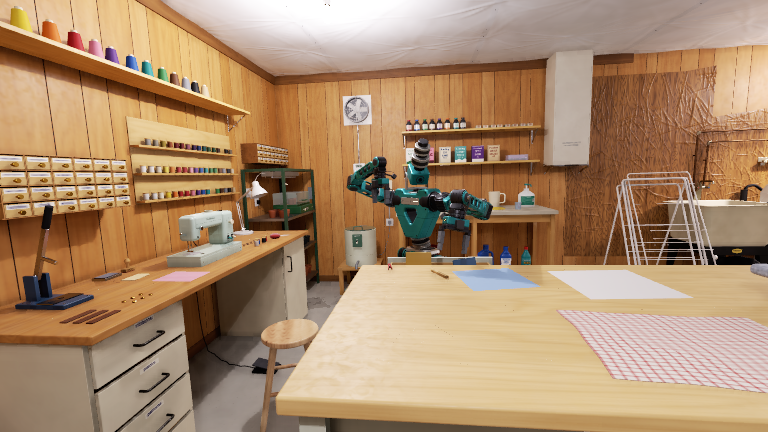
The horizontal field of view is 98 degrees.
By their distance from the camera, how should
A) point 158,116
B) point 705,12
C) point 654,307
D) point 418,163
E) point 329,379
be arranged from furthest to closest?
1. point 705,12
2. point 158,116
3. point 418,163
4. point 654,307
5. point 329,379

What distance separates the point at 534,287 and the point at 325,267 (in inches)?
126.67

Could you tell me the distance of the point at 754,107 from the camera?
332.4 centimetres

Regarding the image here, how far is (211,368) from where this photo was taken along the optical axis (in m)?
2.236

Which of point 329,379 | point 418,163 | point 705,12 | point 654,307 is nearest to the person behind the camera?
point 329,379

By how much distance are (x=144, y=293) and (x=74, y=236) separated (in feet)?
1.814

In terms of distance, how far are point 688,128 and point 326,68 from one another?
3780mm

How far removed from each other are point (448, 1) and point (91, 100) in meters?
2.166

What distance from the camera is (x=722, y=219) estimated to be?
2961mm

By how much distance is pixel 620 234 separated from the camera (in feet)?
11.829

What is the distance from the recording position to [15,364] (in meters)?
1.091

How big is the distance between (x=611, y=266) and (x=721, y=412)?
0.845m

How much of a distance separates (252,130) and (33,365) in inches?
102.32

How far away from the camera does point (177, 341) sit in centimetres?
144.2

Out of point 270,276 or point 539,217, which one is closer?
point 270,276

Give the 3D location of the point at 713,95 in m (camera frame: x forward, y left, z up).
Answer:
(3.350, -3.298, 1.206)

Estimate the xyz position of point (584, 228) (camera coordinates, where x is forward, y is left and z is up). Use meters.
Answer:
(3.640, -2.180, -0.136)

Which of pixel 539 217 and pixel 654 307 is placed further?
pixel 539 217

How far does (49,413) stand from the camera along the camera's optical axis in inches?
43.31

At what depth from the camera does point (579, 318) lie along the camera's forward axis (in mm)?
821

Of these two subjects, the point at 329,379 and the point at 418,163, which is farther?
the point at 418,163

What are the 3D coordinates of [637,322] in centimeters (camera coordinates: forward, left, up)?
(79.1, -59.9, -25.2)

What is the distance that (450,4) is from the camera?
2287mm
